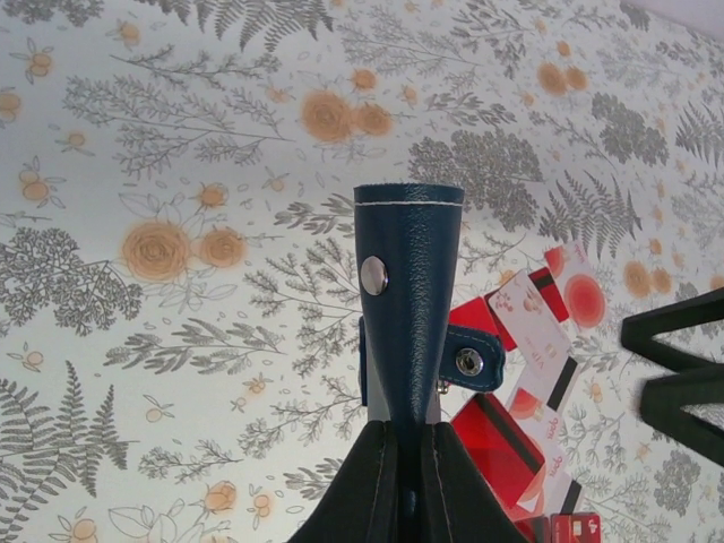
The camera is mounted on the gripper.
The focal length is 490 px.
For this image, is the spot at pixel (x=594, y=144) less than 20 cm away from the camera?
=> no
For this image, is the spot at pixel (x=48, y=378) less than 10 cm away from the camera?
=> no
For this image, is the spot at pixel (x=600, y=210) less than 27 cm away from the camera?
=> no
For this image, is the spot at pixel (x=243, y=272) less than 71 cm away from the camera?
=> yes
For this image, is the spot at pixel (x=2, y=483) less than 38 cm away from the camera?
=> yes
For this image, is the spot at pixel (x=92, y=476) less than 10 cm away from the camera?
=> no
